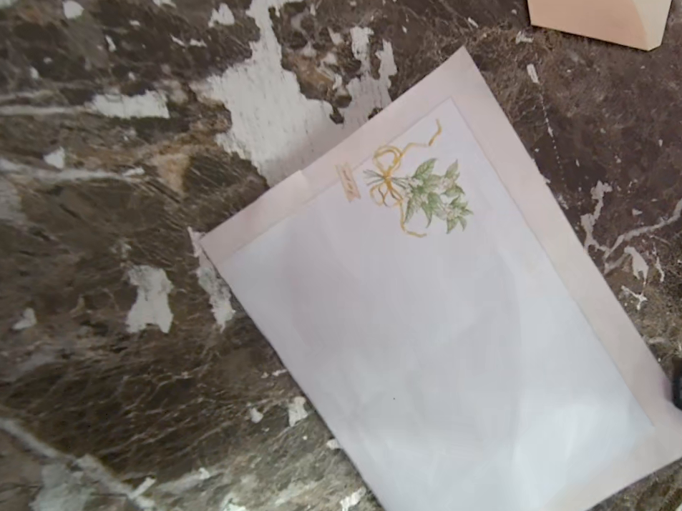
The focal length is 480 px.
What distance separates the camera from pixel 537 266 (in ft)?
0.582

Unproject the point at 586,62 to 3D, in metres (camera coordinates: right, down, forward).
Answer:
(0.159, -0.116, 0.302)

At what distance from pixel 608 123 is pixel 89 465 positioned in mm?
324

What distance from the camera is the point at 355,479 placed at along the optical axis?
0.203 metres

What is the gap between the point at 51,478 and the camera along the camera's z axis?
6.75 inches

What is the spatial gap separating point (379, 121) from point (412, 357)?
0.300 feet

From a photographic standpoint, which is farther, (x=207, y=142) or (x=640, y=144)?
(x=640, y=144)

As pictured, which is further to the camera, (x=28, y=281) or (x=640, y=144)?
(x=640, y=144)

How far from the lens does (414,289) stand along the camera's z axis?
195mm

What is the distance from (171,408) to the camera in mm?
187

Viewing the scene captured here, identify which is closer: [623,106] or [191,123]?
[191,123]

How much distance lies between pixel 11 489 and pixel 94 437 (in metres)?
0.025

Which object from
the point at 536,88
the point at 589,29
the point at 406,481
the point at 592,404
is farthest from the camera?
the point at 589,29

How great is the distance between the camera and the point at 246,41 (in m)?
0.223

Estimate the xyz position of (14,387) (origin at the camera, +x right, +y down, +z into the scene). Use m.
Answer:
(-0.102, 0.041, 0.174)

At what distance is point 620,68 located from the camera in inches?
12.33

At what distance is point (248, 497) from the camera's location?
0.619ft

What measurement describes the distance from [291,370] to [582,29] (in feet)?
0.883

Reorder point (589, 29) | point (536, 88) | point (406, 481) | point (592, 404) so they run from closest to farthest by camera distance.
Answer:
point (592, 404) → point (406, 481) → point (536, 88) → point (589, 29)

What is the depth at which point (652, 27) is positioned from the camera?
13.05 inches

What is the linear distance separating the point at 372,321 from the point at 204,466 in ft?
0.266

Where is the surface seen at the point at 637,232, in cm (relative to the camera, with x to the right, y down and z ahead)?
(19.9, -1.5, 29.5)

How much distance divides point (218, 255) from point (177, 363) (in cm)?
4.1
